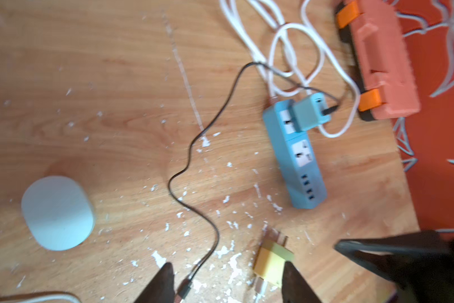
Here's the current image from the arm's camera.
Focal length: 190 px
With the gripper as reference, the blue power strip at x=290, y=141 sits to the right.
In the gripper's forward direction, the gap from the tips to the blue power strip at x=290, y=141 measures 203 mm.
